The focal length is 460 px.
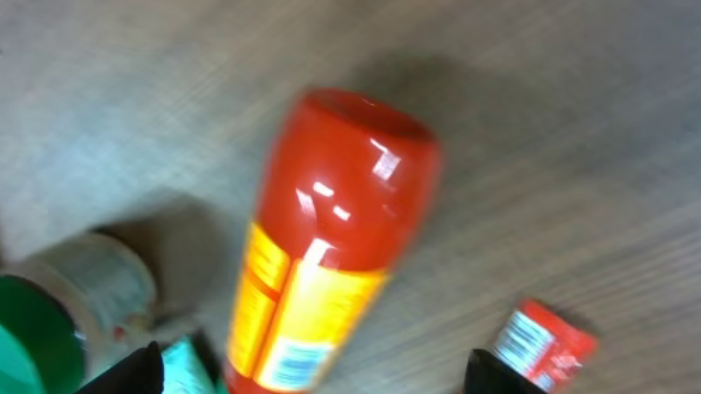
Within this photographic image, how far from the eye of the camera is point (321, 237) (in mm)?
151

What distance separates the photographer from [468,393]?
0.308ft

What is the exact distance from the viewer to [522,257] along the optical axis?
0.205 meters

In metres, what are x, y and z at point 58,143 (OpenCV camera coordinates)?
(-0.153, -0.028, 0.225)

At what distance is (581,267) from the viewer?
0.202 m

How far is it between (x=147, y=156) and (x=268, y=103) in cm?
7.0

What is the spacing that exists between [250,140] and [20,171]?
137mm

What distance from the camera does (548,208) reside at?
0.198 metres

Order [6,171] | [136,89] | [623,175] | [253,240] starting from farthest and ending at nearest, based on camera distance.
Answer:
1. [6,171]
2. [136,89]
3. [623,175]
4. [253,240]

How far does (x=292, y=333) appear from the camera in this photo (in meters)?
0.170

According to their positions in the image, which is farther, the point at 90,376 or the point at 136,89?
the point at 136,89

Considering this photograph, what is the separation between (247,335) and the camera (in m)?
0.180

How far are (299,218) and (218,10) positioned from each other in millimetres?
108

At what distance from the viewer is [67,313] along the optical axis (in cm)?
17.7

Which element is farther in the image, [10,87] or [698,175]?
[10,87]

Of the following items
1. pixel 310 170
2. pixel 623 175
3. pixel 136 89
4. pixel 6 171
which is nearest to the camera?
pixel 310 170

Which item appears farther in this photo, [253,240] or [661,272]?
[661,272]

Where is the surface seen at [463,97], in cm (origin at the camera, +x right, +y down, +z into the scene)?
(4.6, -4.1, 19.1)

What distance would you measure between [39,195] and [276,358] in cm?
16.6

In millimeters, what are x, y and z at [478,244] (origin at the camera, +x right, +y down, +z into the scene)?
(56, 21, 206)

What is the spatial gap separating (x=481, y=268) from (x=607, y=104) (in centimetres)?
8.3

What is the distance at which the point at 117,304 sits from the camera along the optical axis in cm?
20.2
